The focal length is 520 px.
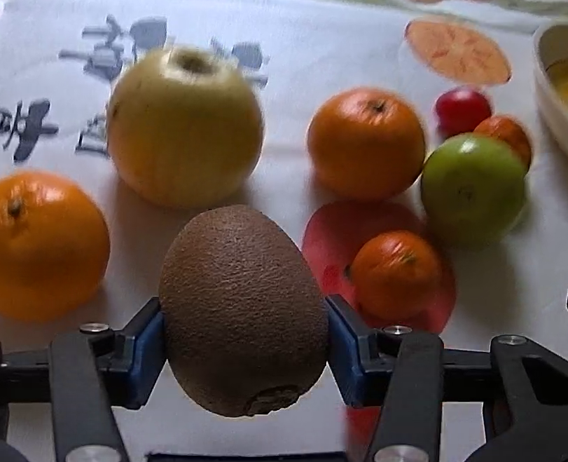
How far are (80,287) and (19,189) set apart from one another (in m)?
0.04

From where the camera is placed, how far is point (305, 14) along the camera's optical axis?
0.35 meters

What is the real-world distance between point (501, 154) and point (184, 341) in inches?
6.79

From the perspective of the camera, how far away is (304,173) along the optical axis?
10.52 inches

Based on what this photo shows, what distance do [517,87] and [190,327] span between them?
1.032 ft

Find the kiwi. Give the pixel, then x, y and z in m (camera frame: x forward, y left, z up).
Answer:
[244, 308], at (0.125, 0.009, -0.019)

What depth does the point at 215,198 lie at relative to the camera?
236 millimetres

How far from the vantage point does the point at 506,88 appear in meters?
0.34

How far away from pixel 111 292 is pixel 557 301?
0.710 feet

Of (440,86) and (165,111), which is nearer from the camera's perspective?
(165,111)

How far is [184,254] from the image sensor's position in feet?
0.46

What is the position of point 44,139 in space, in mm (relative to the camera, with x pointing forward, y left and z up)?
(256, 128, 48)

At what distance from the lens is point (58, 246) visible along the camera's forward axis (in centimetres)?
17.7

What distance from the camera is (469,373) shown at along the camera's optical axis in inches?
3.96

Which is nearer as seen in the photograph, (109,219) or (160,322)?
(160,322)

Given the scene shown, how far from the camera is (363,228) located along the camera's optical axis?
0.25 meters

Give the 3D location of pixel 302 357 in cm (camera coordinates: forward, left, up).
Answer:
(12.7, -0.5, -3.1)
